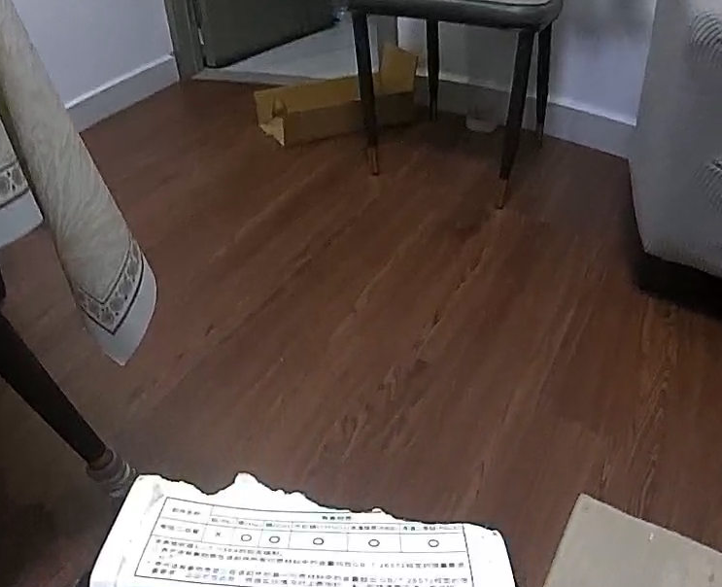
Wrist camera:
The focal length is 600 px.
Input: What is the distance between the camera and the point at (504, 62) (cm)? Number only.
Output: 152.2
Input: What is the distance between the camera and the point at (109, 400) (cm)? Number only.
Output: 82.4
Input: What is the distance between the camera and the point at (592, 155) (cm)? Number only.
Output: 147.6
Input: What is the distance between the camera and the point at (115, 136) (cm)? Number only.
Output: 168.2
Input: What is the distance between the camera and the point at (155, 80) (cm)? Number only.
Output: 198.8
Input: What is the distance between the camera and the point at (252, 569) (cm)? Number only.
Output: 9.5
